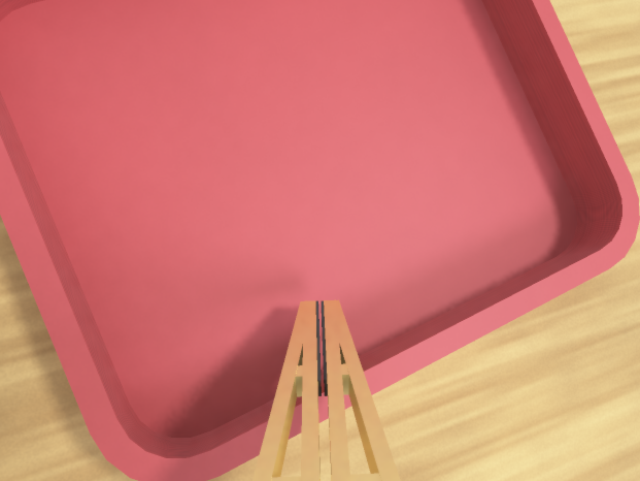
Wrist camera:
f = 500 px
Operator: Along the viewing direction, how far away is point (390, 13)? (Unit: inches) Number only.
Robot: 6.9
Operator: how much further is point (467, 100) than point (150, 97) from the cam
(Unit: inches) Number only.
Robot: 1.0
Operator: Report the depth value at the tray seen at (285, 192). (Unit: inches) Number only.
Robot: 6.2
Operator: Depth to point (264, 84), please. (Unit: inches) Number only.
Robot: 6.3
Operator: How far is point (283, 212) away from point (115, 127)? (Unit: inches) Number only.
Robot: 2.2
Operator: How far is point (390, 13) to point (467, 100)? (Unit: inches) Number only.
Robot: 1.6
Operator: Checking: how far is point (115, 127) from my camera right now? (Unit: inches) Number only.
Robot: 5.9
